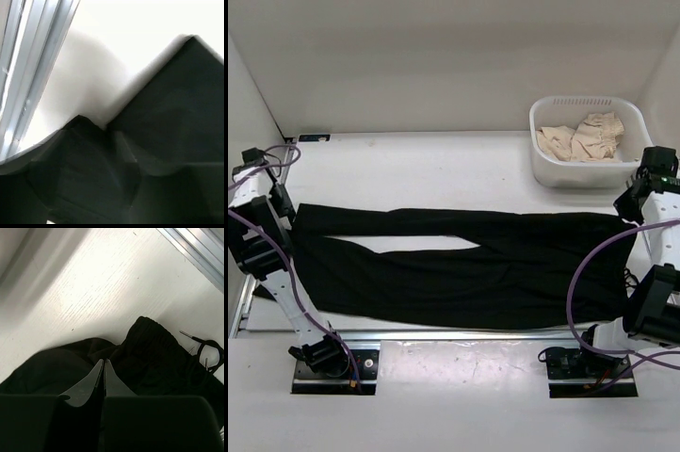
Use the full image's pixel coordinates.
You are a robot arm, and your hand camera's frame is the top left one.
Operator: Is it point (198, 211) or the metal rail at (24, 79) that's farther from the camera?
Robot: Looks like the metal rail at (24, 79).
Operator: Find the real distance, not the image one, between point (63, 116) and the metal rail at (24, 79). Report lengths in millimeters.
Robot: Roughly 54 millimeters.
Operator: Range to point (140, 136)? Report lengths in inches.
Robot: I'd say 7.5 inches.
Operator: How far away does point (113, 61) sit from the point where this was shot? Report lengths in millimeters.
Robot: Depth: 150 millimeters.
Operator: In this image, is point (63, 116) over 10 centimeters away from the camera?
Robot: yes
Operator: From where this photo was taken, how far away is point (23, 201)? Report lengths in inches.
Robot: Looks like 2.6 inches.
